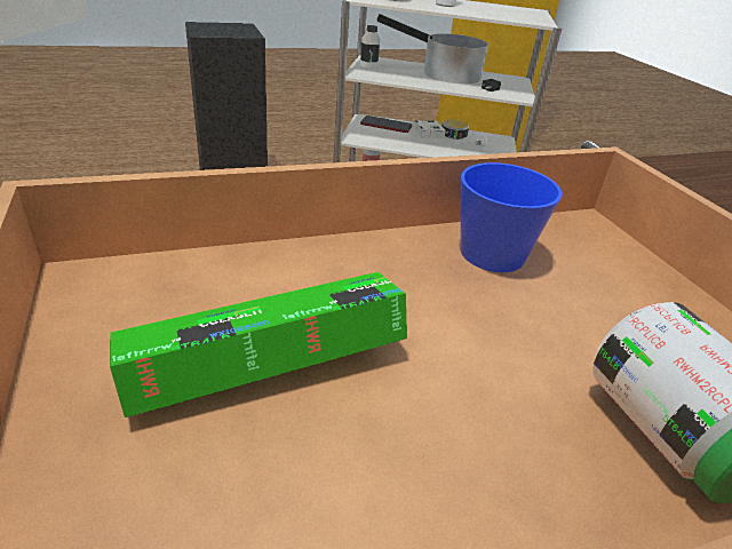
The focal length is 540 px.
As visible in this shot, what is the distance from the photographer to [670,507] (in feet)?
1.04

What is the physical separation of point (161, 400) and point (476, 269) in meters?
0.30

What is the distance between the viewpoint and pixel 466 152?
1.57 metres

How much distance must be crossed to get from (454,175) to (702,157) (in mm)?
515

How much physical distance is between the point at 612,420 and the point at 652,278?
210 millimetres

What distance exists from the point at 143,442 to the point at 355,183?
0.29 metres

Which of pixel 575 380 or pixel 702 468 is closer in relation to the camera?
pixel 702 468

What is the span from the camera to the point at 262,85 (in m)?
1.88

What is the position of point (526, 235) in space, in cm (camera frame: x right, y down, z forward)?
(14.2, -3.5, 47.4)

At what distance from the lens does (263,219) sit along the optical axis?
1.639ft

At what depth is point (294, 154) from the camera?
2.83m

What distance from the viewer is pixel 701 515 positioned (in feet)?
1.03

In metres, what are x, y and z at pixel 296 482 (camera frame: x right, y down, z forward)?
(-0.040, 0.120, 0.309)

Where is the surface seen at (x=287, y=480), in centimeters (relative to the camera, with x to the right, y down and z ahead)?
(-4.5, 11.9, 30.9)

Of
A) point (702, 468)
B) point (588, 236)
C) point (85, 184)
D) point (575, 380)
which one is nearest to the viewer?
point (702, 468)

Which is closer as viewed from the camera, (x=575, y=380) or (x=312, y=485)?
(x=312, y=485)

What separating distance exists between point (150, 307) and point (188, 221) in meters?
0.09

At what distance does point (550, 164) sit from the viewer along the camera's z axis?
573 mm

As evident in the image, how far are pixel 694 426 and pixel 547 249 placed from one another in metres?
0.27

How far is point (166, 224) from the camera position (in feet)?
1.55

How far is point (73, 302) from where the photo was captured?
1.372 feet

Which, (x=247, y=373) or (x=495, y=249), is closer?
(x=247, y=373)

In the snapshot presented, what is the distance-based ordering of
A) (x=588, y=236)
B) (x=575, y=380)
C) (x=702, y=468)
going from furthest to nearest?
(x=588, y=236), (x=575, y=380), (x=702, y=468)
